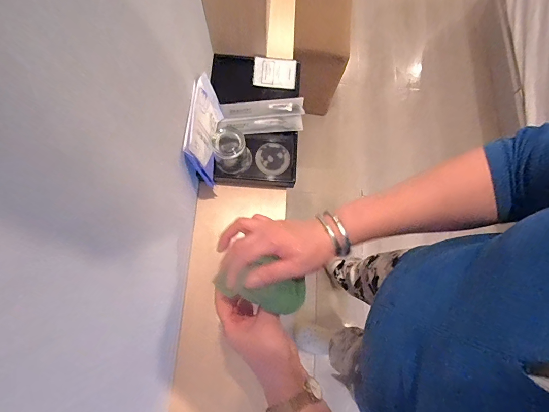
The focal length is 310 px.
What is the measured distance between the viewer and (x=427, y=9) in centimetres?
138.8

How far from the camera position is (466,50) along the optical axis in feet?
4.260

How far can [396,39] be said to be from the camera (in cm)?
143.7

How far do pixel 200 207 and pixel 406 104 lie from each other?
1.184 meters

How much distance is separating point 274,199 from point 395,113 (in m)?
1.031

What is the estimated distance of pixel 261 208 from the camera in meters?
0.691

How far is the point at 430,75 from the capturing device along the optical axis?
1.415m

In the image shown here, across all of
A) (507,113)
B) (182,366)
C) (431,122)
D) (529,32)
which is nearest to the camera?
(182,366)

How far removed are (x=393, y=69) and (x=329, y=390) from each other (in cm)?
139.7

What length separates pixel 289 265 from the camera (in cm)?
34.0

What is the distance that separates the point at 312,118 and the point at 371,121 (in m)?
0.277

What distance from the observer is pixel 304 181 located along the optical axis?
1.309m

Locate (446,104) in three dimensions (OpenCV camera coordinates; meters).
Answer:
(0.764, -0.450, 1.390)

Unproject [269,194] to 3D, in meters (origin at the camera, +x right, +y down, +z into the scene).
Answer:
(-0.011, -0.025, 0.689)

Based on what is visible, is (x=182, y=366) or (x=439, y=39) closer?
(x=182, y=366)

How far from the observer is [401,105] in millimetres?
1442

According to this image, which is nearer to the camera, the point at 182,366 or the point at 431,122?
the point at 182,366

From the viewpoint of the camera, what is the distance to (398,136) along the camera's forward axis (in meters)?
1.462

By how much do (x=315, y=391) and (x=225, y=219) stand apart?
16.16 inches

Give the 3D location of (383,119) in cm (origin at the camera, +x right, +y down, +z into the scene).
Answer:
(50.8, -40.4, 146.1)

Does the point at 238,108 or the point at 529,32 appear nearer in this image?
the point at 238,108

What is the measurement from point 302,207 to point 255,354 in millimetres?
985

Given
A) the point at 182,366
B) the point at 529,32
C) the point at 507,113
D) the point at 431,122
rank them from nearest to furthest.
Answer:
the point at 182,366, the point at 529,32, the point at 507,113, the point at 431,122
